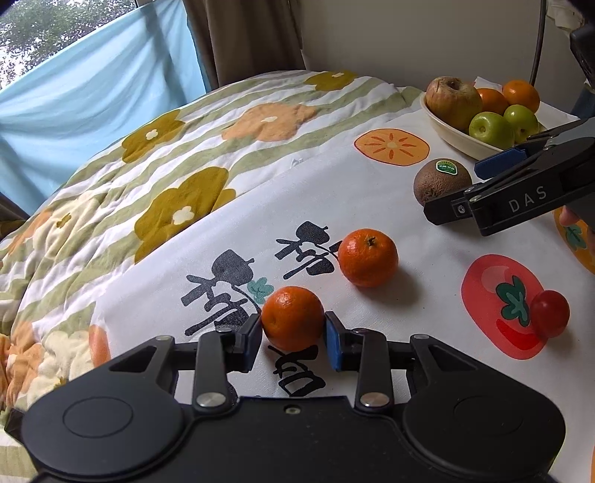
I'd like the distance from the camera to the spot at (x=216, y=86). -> ~121.1 cm
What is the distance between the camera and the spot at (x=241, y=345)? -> ~10.6 cm
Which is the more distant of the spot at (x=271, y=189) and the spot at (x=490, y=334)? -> the spot at (x=271, y=189)
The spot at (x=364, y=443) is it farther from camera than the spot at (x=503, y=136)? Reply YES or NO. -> NO
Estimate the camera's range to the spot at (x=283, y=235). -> ~22.1 cm
